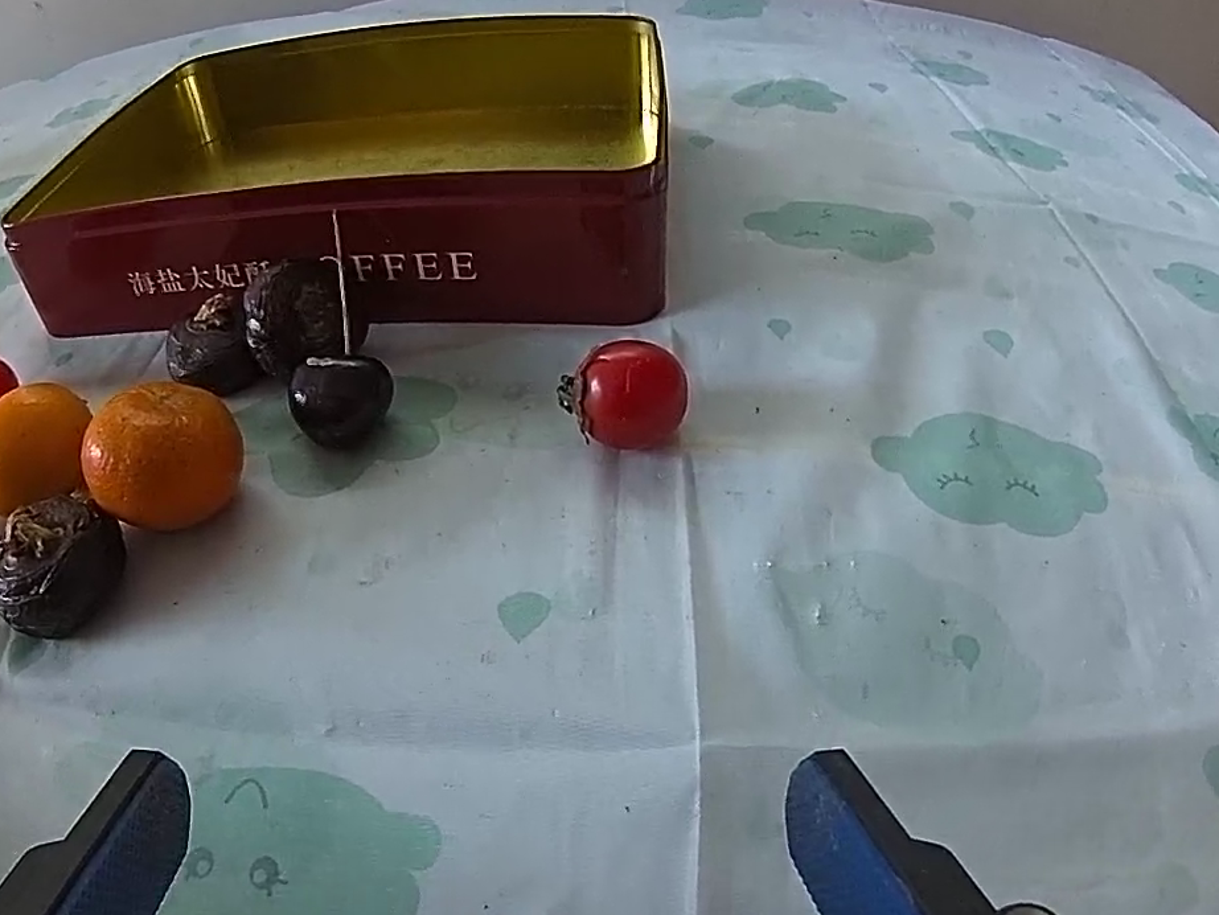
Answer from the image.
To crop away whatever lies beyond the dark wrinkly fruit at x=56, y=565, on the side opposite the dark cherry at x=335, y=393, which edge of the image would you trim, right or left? left
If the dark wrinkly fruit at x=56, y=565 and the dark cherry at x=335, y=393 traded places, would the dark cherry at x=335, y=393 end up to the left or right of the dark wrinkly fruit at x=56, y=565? left
